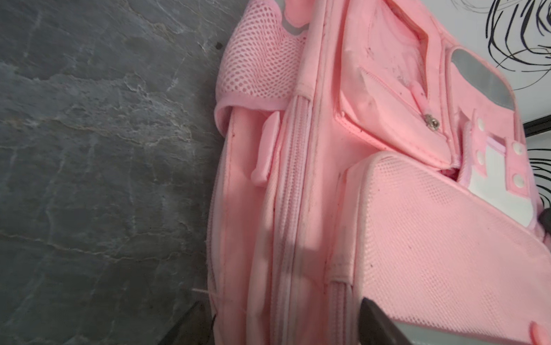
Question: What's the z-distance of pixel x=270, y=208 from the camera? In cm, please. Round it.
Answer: 10

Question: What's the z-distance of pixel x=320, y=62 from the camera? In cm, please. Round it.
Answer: 13

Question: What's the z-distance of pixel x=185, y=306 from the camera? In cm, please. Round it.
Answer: 12

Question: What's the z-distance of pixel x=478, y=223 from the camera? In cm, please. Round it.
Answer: 15

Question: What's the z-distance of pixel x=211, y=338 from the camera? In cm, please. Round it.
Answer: 12

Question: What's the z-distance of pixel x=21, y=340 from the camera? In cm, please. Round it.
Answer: 9

